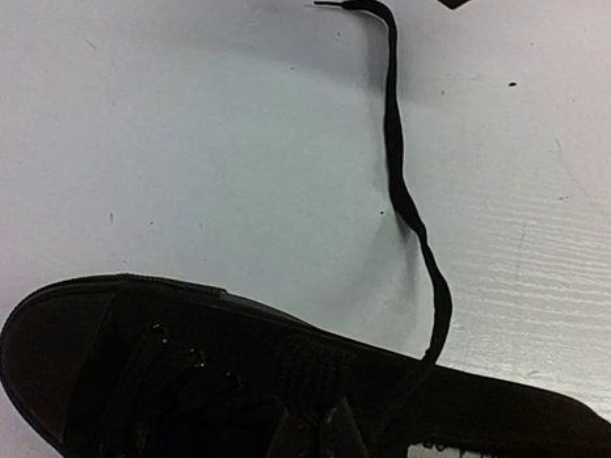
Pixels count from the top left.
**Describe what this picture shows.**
A black lace-up shoe lies on a pale surface with one loose black lace stretched out away from it, and dark gripper fingers are visible at the bottom edge.

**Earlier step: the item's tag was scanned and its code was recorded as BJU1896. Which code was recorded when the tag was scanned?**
The recorded code was BJU1896.

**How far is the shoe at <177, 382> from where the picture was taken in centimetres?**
13.2 cm

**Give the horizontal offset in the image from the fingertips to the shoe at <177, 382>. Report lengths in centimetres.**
4.8 cm to the left

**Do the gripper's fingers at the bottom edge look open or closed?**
The fingers look closed or nearly closed, with their tips close together.

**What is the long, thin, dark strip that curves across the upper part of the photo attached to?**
It is a lace attached to the black shoe.

